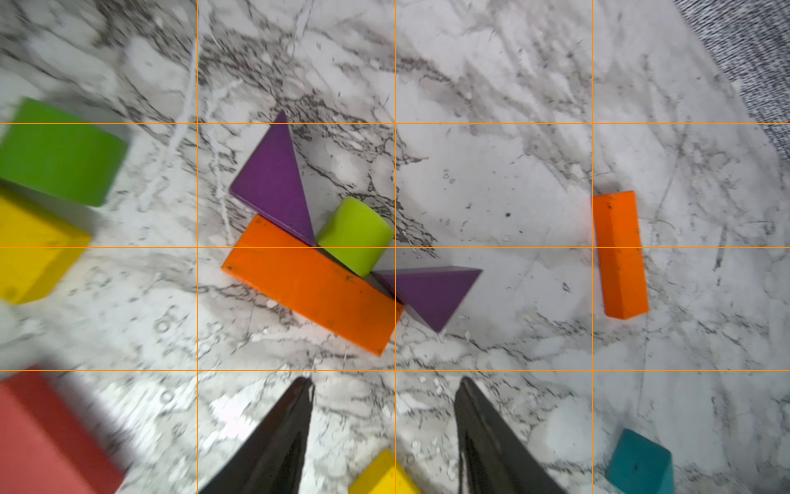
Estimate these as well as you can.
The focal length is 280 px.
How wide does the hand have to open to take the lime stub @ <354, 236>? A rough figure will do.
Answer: About 0.03 meters.
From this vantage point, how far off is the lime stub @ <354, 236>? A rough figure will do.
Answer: About 0.14 meters.
